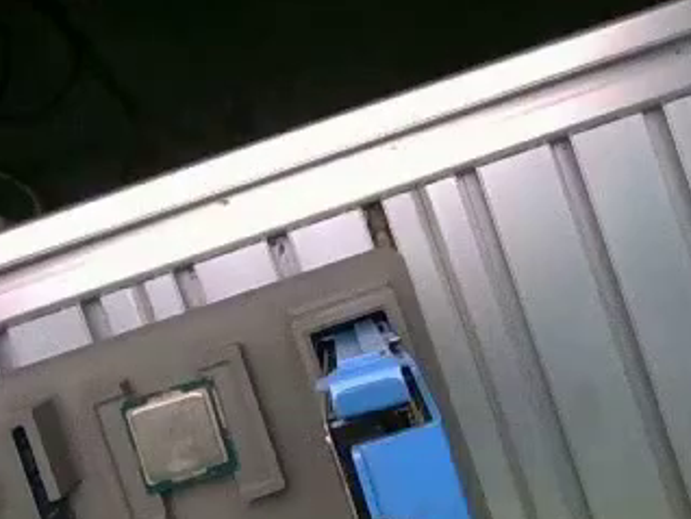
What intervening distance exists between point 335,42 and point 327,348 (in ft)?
3.036

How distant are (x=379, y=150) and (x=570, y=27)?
928 millimetres

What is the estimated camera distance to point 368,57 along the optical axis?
3.861 ft

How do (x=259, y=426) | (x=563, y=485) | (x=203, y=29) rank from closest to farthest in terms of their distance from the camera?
(x=259, y=426) → (x=563, y=485) → (x=203, y=29)

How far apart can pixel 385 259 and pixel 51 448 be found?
0.147 m

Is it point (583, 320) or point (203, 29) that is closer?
point (583, 320)

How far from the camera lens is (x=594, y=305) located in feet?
1.146

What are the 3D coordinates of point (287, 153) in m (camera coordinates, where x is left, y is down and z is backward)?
(0.023, -0.043, -0.346)

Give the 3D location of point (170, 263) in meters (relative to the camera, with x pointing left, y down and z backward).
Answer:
(0.071, 0.002, -0.348)

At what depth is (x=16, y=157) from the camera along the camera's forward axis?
118.4 centimetres

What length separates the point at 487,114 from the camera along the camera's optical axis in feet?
1.138

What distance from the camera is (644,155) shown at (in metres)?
0.347

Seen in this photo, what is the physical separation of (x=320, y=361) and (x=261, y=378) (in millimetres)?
42

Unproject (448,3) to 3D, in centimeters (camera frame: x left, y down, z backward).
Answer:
(-14.2, -35.5, -117.5)

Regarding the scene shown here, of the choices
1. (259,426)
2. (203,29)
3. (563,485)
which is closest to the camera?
(259,426)

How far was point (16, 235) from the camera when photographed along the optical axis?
0.347 metres

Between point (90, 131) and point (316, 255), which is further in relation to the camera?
point (90, 131)

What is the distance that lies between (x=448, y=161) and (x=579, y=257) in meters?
0.066

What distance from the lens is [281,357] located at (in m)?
0.341

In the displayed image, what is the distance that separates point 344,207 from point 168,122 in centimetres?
88.2

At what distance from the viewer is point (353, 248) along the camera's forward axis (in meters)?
0.347

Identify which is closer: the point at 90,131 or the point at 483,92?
the point at 483,92

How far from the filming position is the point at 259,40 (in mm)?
1175
